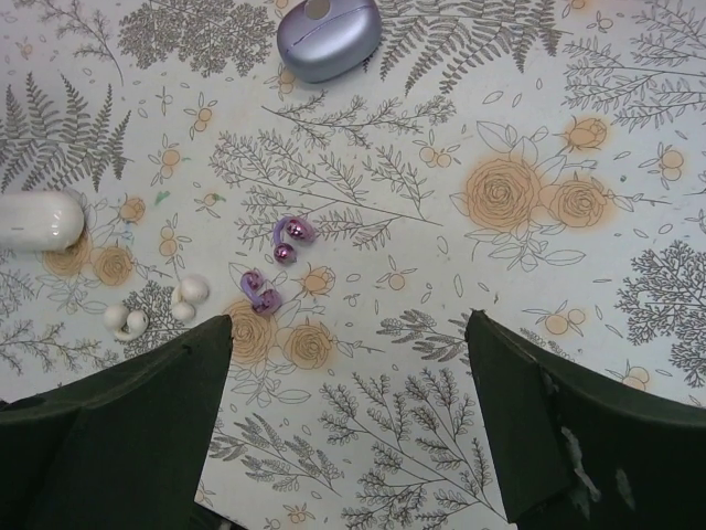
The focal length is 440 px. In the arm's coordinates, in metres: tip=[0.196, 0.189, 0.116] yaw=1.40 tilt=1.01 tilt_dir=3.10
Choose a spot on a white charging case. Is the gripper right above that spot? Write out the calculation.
White charging case: pixel (38, 220)
Where the gripper would land: (389, 325)
Gap right in the picture ≈ -0.224 m
Gap up in the picture ≈ 0.067 m
Picture right, in the arm's axes = (cos(yaw), sin(yaw)) = (cos(1.40), sin(1.40)) = (0.170, 0.985)
Picture up, in the arm's axes = (-sin(yaw), cos(yaw)) = (-0.985, 0.170)
Move = gap right × picture right + gap up × picture up = -0.224 × (0.170, 0.985) + 0.067 × (-0.985, 0.170) = (-0.104, -0.209) m
Target = tip + move = (0.196, 0.189) + (-0.104, -0.209) = (0.092, -0.020) m
Length of the move = √((-0.104)² + (-0.209)²) = 0.233 m
Lined up (within 0.02 m)? 0.233 ≥ 0.02, so no
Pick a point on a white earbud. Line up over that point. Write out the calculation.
White earbud: pixel (190, 293)
Where the gripper would land: (389, 325)
Gap right in the picture ≈ -0.121 m
Gap up in the picture ≈ 0.019 m
Picture right, in the arm's axes = (cos(yaw), sin(yaw)) = (cos(1.40), sin(1.40)) = (0.170, 0.985)
Picture up, in the arm's axes = (-sin(yaw), cos(yaw)) = (-0.985, 0.170)
Move = gap right × picture right + gap up × picture up = -0.121 × (0.170, 0.985) + 0.019 × (-0.985, 0.170) = (-0.039, -0.116) m
Target = tip + move = (0.196, 0.189) + (-0.039, -0.116) = (0.157, 0.073) m
Length of the move = √((-0.039)² + (-0.116)²) = 0.122 m
Lined up to begin with (within 0.02 m)? 0.122 ≥ 0.02, so no
